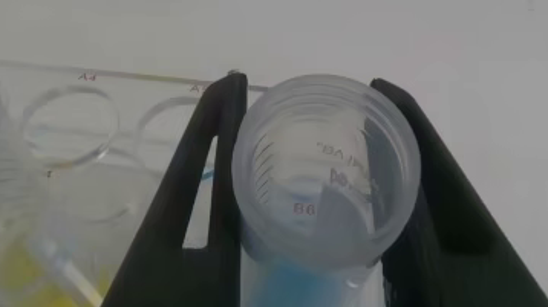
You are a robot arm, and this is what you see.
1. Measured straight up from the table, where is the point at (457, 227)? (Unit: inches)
4.4 inches
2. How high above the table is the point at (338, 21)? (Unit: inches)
0.0 inches
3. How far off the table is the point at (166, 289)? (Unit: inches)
4.7 inches
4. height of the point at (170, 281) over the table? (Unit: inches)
4.7 inches
